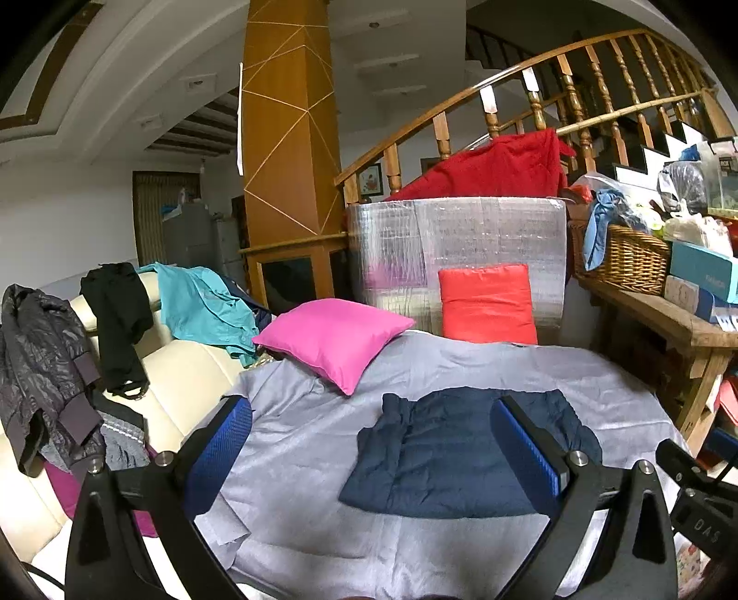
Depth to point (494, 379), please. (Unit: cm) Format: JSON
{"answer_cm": 76}

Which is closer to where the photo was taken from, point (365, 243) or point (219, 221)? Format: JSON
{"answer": "point (365, 243)"}

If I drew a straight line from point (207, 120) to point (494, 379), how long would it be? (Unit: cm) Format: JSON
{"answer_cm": 432}

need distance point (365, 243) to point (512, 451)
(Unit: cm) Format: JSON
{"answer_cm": 127}

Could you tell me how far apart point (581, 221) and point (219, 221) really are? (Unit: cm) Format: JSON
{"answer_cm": 489}

